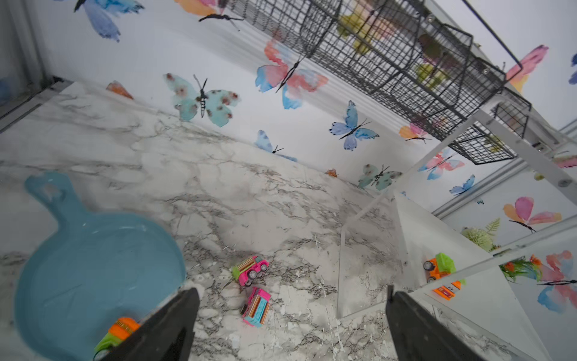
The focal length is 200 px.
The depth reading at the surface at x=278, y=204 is 451 mm.
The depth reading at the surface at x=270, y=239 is 389 mm.
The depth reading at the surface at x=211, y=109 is 459 mm.
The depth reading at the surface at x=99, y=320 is 220 mm.
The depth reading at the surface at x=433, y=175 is 669 mm.
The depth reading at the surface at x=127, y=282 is 248 mm.
